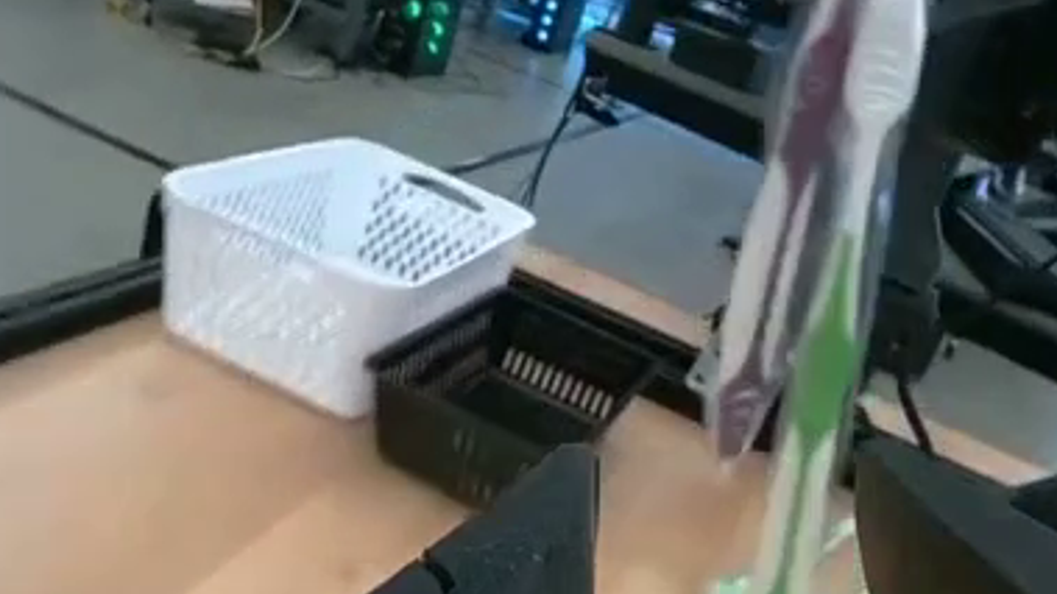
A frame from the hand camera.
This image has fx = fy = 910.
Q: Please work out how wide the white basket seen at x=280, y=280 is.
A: I'd estimate 14.6 centimeters.
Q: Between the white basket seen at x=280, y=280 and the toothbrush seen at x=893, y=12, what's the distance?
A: It comes to 34.5 centimeters.
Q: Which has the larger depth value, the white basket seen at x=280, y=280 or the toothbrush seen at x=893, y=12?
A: My answer is the white basket.
